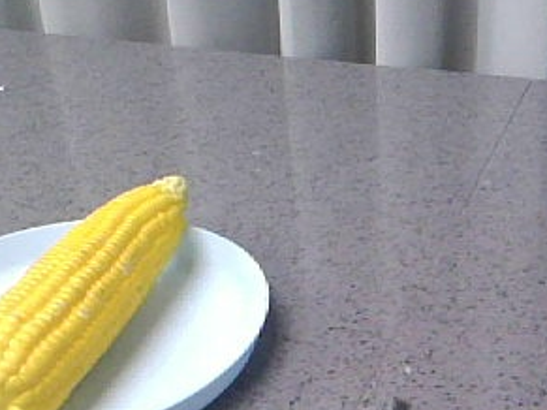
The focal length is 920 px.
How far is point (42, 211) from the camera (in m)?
0.564
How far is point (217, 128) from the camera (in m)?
0.673
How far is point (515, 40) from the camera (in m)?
0.755
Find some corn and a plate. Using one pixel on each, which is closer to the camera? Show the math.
Corn: pixel (21, 360), depth ≈ 36.0 cm
Plate: pixel (188, 341), depth ≈ 43.4 cm
Compare the depths: 36.0 < 43.4
Answer: corn
